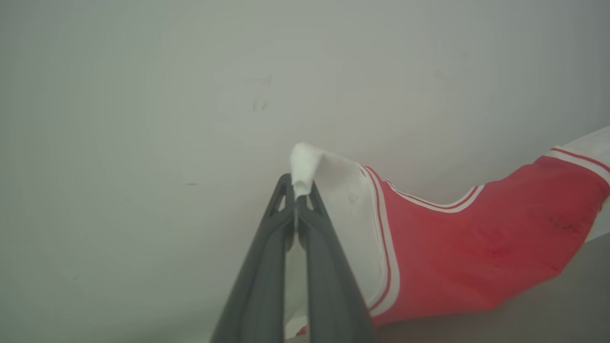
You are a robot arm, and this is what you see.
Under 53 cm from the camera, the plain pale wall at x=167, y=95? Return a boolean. True
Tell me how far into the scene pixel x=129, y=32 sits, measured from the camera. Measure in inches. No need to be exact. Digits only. 10
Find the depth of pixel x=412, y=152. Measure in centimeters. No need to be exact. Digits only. 36
